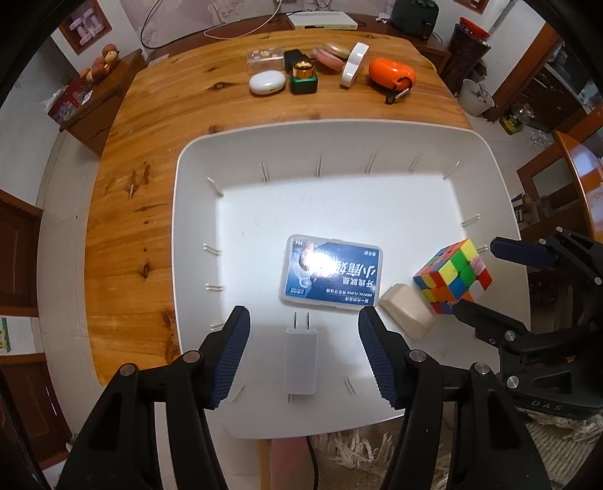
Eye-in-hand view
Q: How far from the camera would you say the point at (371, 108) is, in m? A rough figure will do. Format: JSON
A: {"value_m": 0.27}
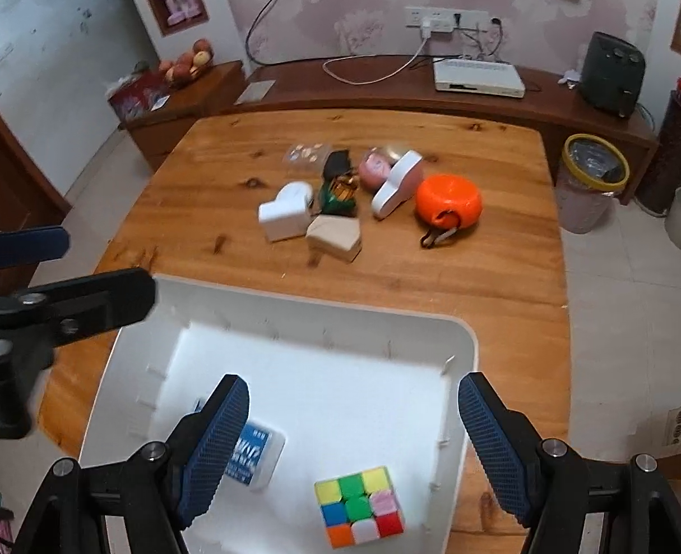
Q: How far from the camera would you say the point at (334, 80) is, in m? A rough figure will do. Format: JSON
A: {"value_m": 1.19}
